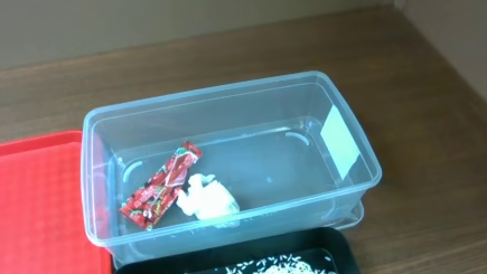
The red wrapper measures 1.8 inches across.
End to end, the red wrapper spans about 5.1 inches.
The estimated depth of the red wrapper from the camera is 18.1 inches.
